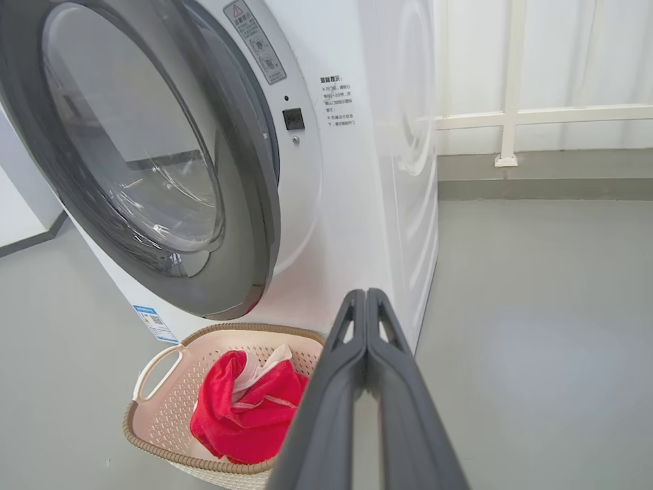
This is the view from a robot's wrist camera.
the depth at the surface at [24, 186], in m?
1.768 m.

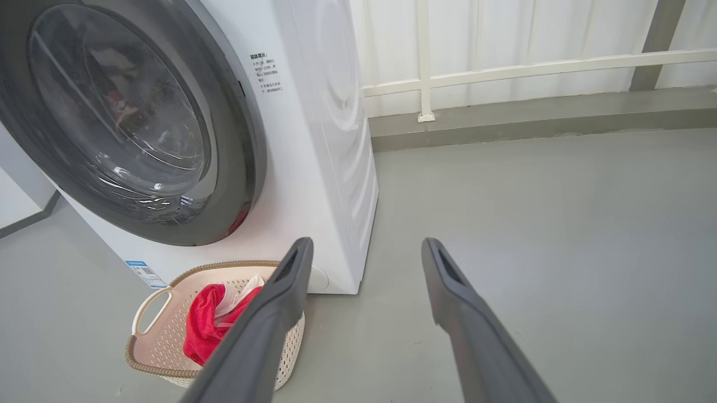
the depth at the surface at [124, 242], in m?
0.663 m.

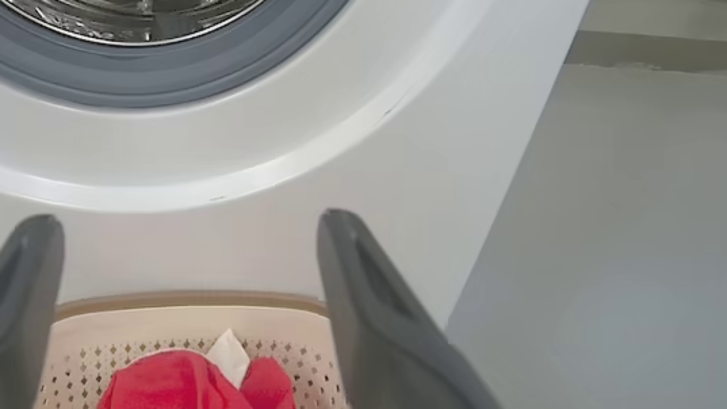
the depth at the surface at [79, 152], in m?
0.466 m.

